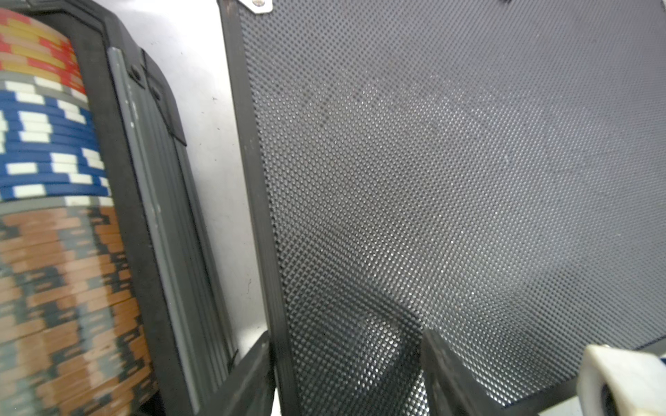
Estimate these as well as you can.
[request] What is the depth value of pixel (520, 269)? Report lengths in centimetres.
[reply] approx. 10.4 cm
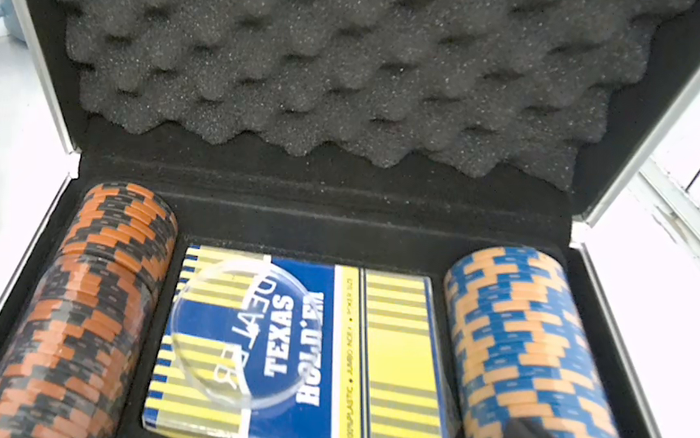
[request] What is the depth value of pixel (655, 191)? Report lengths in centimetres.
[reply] approx. 37.6 cm
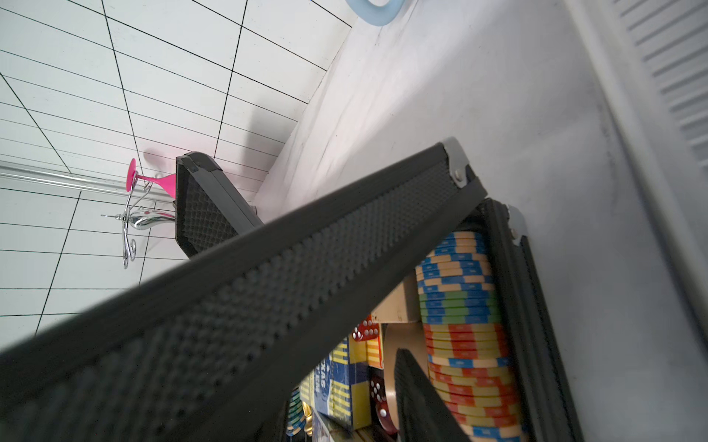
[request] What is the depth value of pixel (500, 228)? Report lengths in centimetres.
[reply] approx. 11.7 cm
